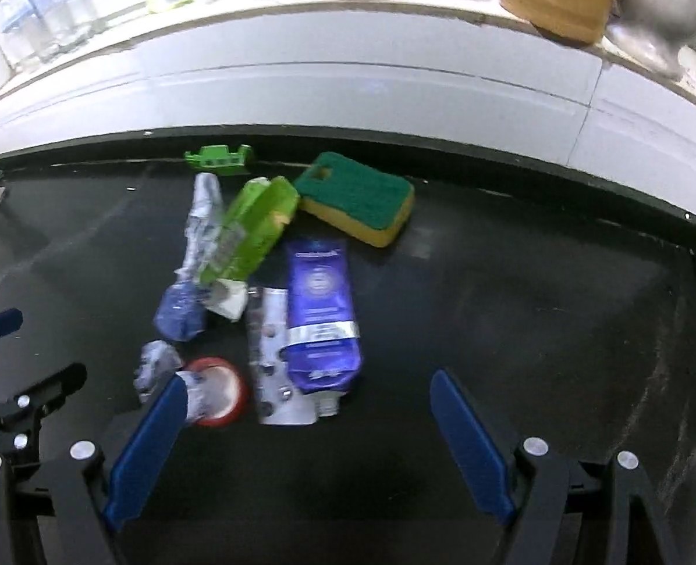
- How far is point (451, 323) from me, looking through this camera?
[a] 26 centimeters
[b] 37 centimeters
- [a] 26 centimeters
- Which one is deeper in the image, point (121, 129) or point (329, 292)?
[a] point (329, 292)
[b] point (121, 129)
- [b] point (121, 129)
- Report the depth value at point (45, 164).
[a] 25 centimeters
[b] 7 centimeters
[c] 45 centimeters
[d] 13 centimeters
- [c] 45 centimeters
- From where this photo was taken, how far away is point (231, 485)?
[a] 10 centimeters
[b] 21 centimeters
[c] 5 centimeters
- [b] 21 centimeters
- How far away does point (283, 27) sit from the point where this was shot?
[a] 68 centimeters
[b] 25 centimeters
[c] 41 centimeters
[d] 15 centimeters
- [b] 25 centimeters
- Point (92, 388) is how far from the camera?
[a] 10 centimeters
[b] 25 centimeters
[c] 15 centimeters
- [b] 25 centimeters
